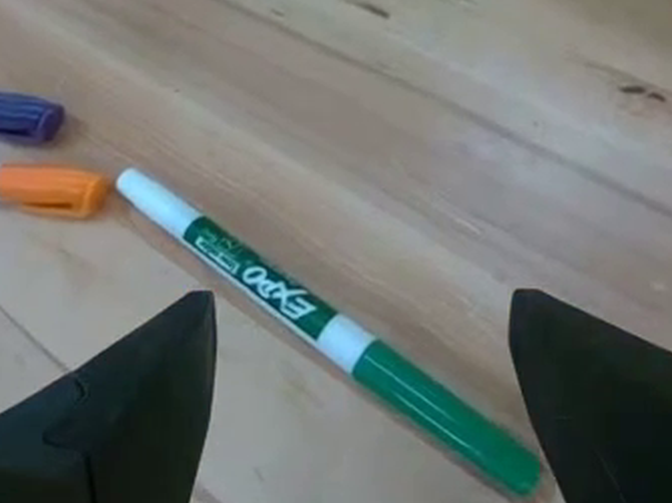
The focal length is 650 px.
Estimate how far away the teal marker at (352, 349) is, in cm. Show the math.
Actual size ≈ 13.7 cm
Endpoints: (118, 179), (537, 483)
Apparent size = √((537 − 118)² + (483 − 179)²) = 518 px
Depth = focal length × actual size ÷ apparent size = 650 × 13.7 ÷ 518 = 17.2 cm
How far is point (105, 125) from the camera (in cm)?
21.1
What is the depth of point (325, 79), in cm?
19.1
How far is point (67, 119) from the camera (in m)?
0.217
